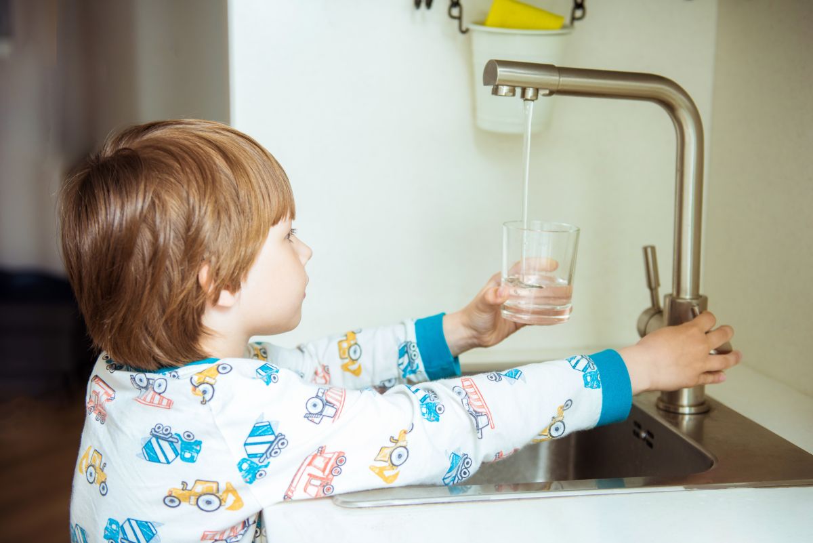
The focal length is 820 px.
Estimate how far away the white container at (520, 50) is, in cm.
107.4
